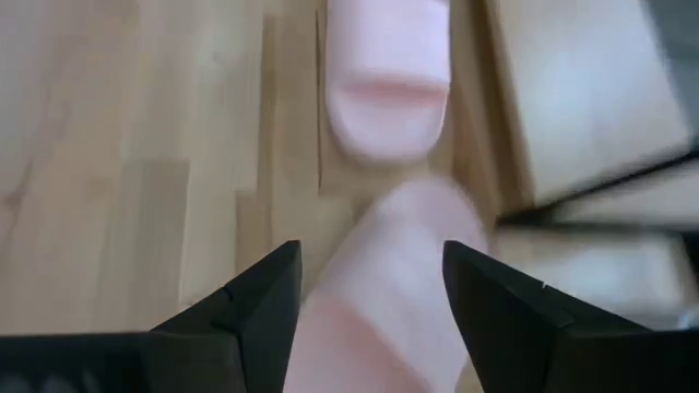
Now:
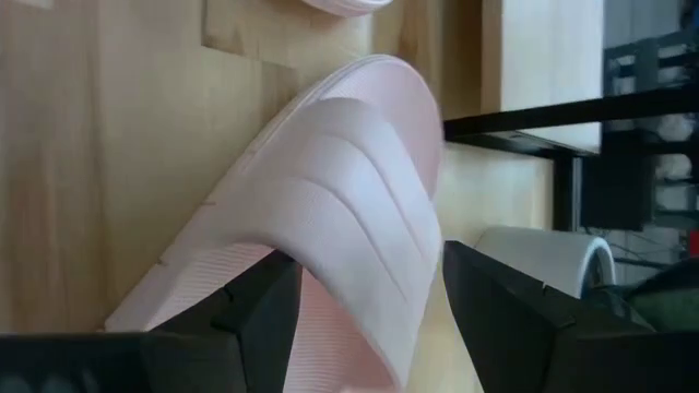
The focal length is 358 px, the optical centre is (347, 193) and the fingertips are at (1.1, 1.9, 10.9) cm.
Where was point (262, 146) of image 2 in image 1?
[340, 249]
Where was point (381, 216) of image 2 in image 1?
[408, 279]
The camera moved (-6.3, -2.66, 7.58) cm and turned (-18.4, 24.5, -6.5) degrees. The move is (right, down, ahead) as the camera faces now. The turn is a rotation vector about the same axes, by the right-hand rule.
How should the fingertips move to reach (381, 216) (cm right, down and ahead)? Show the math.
Match in image 1: (408, 279)
Lens distortion: small
With the camera's turn undone = (408, 279) rotated by (18.4, -24.5, 6.5) degrees = (248, 159)
Shift in x = 248 - 381 = -133 px
Pixels from centre = 248 - 347 = -99 px
Depth = (focal length * move right - pixels from centre * move ahead) / shift = (358 * (-6.3) - (-99) * 7.58) / (-133) = (-2255.4 - (-750.42)) / (-133) = -1504.98 / (-133) = 11.3 cm
Right of the camera = (x - centre x) * depth / focal length = (381 - 347) * 11.3 / 358 = 1.1 cm
Down from the camera = (y - centre y) * depth / focal length = (216 - 193) * 11.3 / 358 = 0.7 cm
From the fingertips = (right, down, depth) - fingertips = (1.1, 0.7, 11.3) - (1.1, 1.9, 10.9) = (0.0, -1.2, 0.4) cm
Would closing now pinch that exact spot? maybe
